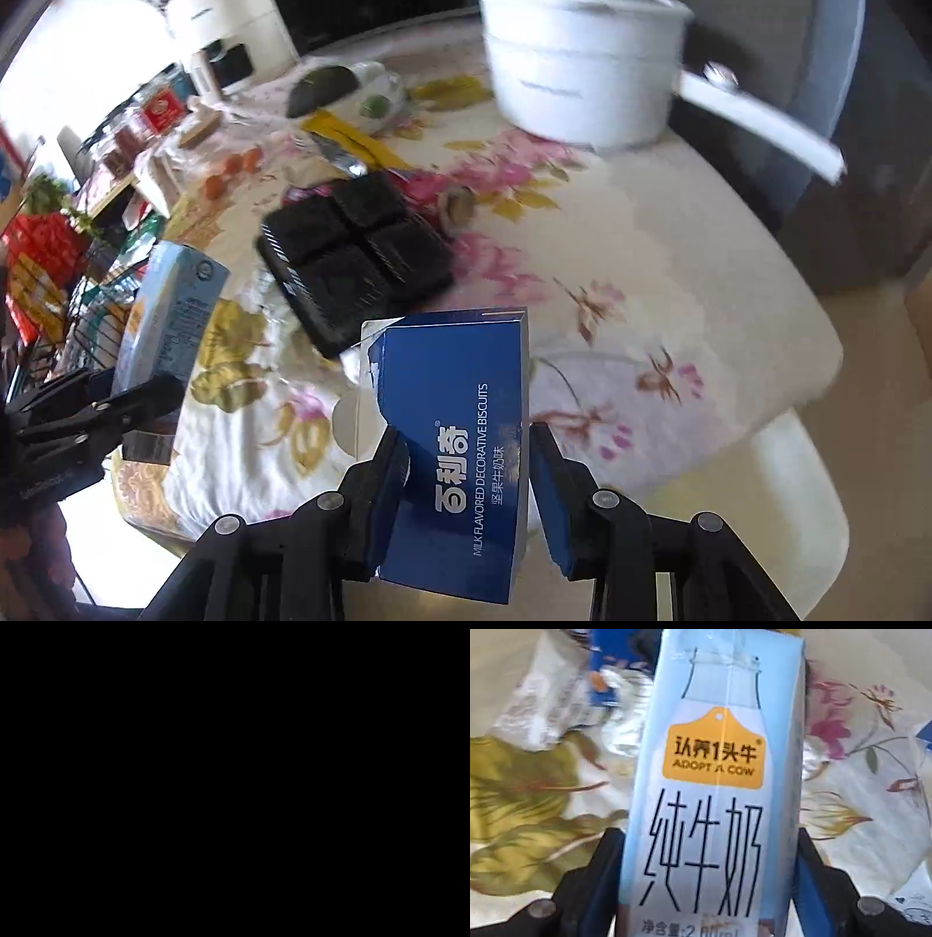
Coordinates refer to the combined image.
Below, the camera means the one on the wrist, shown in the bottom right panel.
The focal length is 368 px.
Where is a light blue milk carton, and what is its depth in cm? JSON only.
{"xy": [715, 788], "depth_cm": 9.7}
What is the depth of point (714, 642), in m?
0.109
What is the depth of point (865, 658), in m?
0.352
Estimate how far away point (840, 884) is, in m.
0.086
